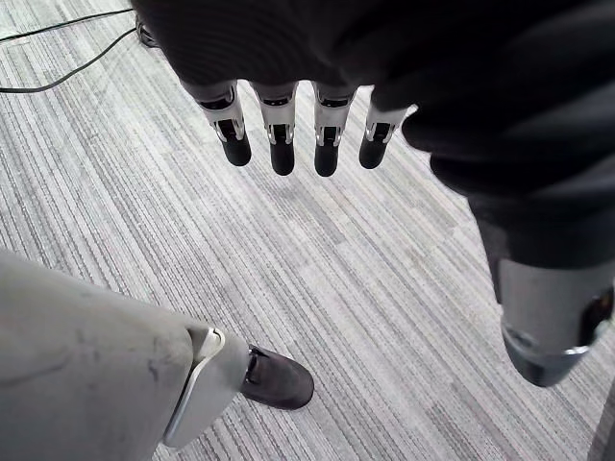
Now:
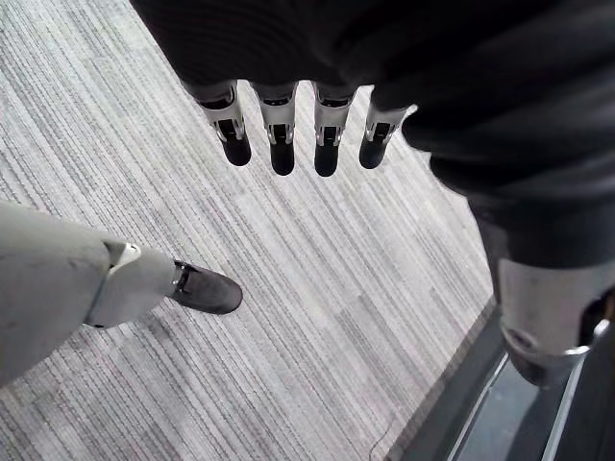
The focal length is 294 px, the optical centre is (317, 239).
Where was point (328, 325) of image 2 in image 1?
[419, 424]
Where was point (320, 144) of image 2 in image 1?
on the gripper
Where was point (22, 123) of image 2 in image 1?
[106, 210]
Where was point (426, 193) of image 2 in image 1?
hidden
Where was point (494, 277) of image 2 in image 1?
on the gripper
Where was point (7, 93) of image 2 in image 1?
[96, 185]
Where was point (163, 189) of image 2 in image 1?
[230, 265]
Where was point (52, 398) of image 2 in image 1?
out of view
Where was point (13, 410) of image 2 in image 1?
out of view
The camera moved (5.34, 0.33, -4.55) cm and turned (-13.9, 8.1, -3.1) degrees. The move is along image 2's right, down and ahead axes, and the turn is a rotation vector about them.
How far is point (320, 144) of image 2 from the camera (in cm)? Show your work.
In image 1: it moves with the camera, so can't triangulate
Estimated depth ≈ 16.9 cm
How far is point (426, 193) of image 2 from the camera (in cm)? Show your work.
In image 1: hidden, so can't triangulate
Estimated depth ≈ 82.0 cm
